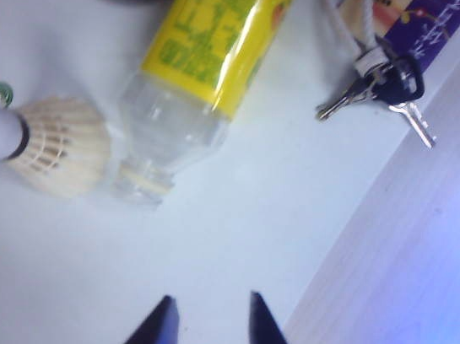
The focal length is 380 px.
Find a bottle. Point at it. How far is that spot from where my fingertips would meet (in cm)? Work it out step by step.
Where the fingertips would meet: pixel (214, 305), depth ≈ 9.5 cm
Bottle: pixel (180, 102), depth ≈ 19.6 cm
Forward = object depth - fingertip depth = 19.6 - 9.5 = 10.1 cm
Right of the fingertips ≈ -2.8 cm
Down from the fingertips ≈ -6.3 cm
Distance = √(forward² + right² + down²) = √(10.1² + (-2.8)² + (-6.3)²) = 12.2 cm
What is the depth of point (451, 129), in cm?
30.6
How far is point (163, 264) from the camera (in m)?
0.247
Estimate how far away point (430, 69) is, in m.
0.251
